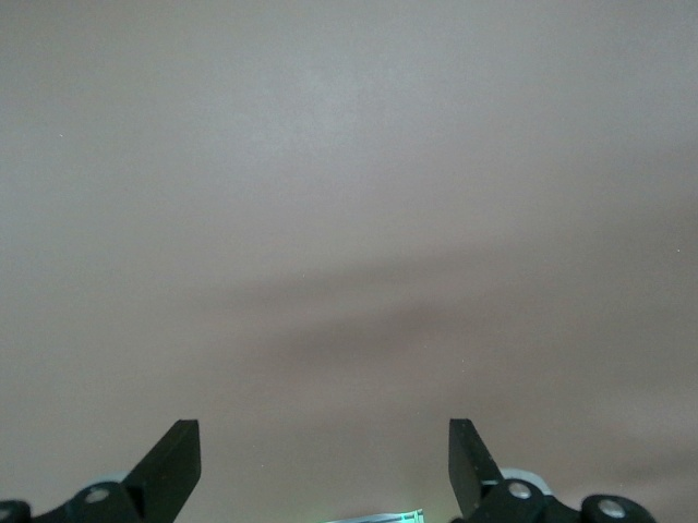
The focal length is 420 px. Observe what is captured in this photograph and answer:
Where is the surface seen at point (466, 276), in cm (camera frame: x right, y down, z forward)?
(15.8, 1.4, 58.5)

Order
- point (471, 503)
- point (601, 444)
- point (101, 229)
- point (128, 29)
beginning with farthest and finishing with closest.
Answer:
point (601, 444)
point (101, 229)
point (128, 29)
point (471, 503)

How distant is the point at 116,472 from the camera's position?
24.82 inches

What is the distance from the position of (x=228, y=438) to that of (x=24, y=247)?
1.261 feet

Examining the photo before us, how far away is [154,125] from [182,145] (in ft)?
0.136

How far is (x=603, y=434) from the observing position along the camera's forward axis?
64.4cm

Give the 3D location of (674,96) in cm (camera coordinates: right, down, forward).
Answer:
(41.7, -22.0, 54.2)

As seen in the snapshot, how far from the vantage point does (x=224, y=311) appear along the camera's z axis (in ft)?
1.920

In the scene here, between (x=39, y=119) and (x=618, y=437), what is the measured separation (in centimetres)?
92.8

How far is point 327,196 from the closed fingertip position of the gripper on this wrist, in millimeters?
422

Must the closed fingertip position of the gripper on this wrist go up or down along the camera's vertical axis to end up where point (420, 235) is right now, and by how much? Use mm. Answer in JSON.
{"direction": "up", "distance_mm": 103}

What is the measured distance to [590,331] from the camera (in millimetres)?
609

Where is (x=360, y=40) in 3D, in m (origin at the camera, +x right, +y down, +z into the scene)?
(0.010, -0.278, 0.517)

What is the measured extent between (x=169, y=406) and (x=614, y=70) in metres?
0.758

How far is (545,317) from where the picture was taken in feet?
1.974

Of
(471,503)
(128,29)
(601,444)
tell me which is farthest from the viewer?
(601,444)

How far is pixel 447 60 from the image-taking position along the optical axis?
525 mm

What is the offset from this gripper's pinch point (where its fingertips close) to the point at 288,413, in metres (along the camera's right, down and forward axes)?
(-0.084, 0.155, 0.457)

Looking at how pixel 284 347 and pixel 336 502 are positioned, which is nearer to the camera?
pixel 284 347

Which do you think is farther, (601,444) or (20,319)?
(601,444)

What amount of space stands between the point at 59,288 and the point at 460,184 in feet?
1.837

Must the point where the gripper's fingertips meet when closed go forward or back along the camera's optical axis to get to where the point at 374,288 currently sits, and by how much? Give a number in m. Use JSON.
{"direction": "forward", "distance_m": 0.421}

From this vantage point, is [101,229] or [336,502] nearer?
[101,229]

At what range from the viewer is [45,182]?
1.775 ft

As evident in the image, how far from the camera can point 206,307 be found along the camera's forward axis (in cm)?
58.3

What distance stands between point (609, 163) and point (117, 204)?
652 mm

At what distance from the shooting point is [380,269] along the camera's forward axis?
22.81 inches
